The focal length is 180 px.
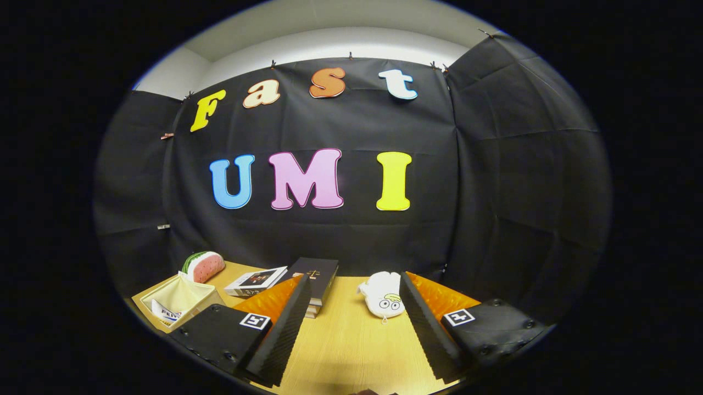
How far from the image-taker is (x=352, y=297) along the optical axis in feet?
1.929

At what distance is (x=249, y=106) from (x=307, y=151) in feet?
1.772

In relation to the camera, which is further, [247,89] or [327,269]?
[247,89]

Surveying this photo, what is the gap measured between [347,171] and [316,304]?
67.5cm

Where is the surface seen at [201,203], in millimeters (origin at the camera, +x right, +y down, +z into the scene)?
(-1000, -5, 841)

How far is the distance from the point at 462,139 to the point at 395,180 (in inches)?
20.63

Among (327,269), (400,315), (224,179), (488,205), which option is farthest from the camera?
(224,179)

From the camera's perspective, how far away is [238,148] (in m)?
0.816

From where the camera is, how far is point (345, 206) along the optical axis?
0.887 m

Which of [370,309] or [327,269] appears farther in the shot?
[327,269]

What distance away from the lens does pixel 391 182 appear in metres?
0.887

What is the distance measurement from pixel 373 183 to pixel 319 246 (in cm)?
46.3

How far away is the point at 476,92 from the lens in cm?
65.5

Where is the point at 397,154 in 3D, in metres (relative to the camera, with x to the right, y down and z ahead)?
(0.208, -0.290, 0.872)

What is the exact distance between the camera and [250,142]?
816 millimetres

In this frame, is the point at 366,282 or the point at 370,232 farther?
the point at 370,232

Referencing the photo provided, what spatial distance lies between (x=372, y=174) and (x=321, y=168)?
25.1cm

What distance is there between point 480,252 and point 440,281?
0.371 m

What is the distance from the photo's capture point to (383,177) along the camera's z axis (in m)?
0.881

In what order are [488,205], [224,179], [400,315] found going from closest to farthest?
1. [400,315]
2. [488,205]
3. [224,179]

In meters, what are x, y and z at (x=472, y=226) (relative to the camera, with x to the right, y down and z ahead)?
(0.633, 0.137, 0.834)

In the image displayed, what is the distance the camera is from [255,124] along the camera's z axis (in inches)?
31.60

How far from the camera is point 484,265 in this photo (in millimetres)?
716
